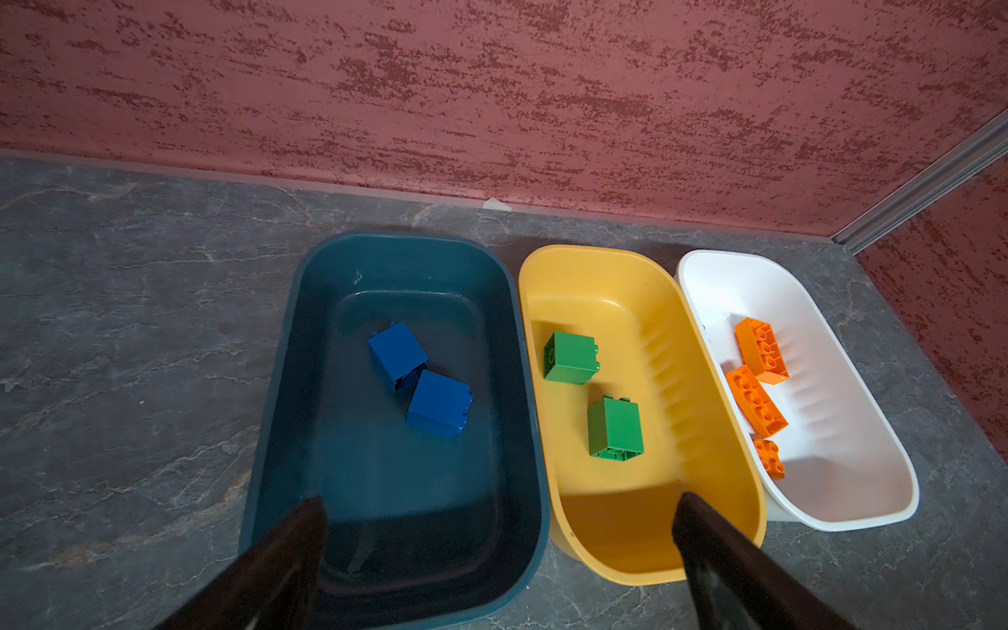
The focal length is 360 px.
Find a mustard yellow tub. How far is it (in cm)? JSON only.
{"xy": [600, 253], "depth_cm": 34.2}
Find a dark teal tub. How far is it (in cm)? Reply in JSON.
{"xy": [392, 245], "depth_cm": 29.6}
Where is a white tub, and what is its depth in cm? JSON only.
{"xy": [748, 287], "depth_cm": 41.8}
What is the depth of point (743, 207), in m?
0.533
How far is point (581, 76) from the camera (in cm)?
34.7
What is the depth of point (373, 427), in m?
0.273
